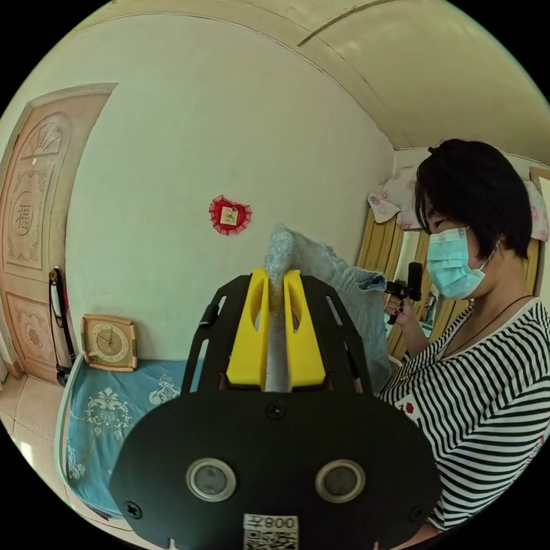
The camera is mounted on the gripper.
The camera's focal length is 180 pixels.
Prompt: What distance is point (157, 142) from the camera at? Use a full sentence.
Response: Looking through the camera, point (157, 142) is about 70.4 centimetres away.

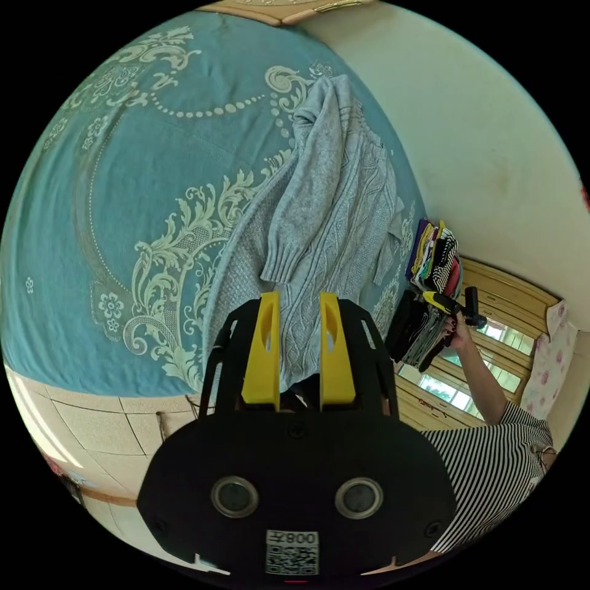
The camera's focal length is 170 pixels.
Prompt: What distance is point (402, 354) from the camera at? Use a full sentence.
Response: Looking through the camera, point (402, 354) is about 88.5 centimetres away.

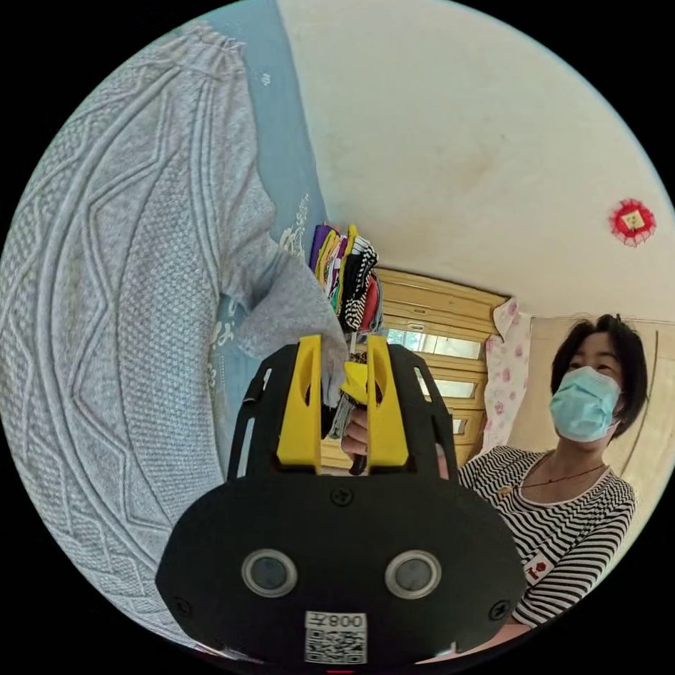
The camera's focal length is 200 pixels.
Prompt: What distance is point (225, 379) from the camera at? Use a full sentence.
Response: Looking through the camera, point (225, 379) is about 26.4 centimetres away.

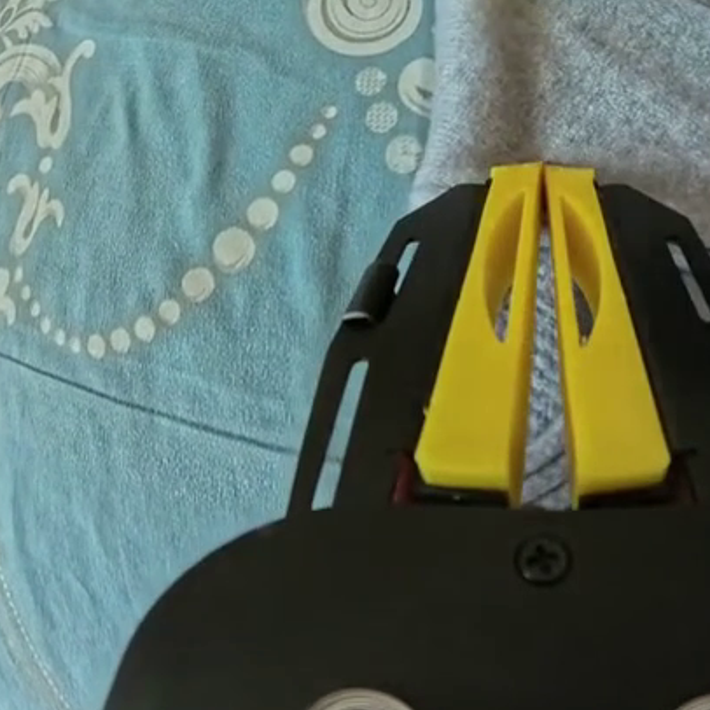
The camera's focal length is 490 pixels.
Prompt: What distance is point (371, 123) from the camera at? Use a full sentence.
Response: Looking through the camera, point (371, 123) is about 19.5 centimetres away.

